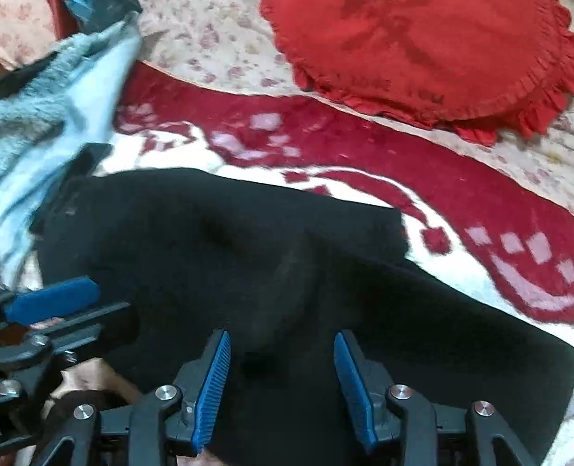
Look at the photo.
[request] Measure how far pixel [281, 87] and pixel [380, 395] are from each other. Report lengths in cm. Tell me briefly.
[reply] approx 46.6 centimeters
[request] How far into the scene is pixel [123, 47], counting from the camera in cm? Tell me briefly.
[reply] 39.2 centimeters from the camera.
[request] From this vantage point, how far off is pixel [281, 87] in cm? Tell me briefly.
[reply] 43.4 centimeters, roughly.
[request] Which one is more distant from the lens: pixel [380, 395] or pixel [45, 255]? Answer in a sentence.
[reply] Pixel [45, 255] is further.
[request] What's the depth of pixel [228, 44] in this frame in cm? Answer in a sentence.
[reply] Its depth is about 45.7 centimeters.
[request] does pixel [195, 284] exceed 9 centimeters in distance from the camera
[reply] yes
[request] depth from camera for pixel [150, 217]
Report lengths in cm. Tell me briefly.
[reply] Approximately 18.4 centimeters.
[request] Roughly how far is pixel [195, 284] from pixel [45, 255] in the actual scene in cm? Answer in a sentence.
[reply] They're about 16.9 centimeters apart.
